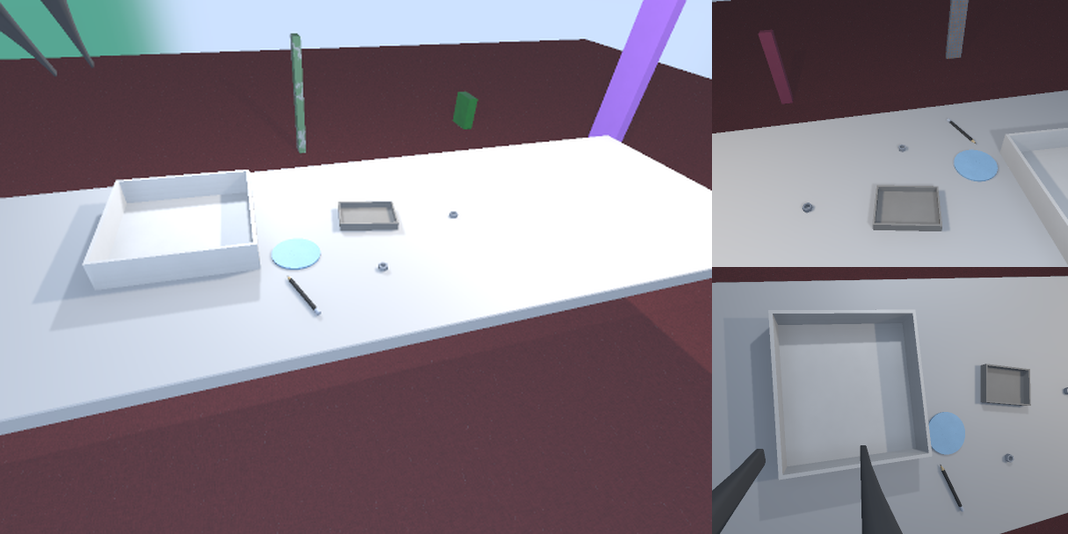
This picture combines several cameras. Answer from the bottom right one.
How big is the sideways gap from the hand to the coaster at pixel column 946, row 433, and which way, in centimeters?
right by 21.5 cm

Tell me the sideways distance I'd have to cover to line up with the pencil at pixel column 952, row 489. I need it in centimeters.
right by 22.2 cm

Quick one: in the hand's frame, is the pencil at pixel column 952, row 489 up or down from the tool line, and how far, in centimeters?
down by 27.2 cm

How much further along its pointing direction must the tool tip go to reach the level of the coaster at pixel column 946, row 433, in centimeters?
32.3 cm

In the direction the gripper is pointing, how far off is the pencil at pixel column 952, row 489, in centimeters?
27.7 cm

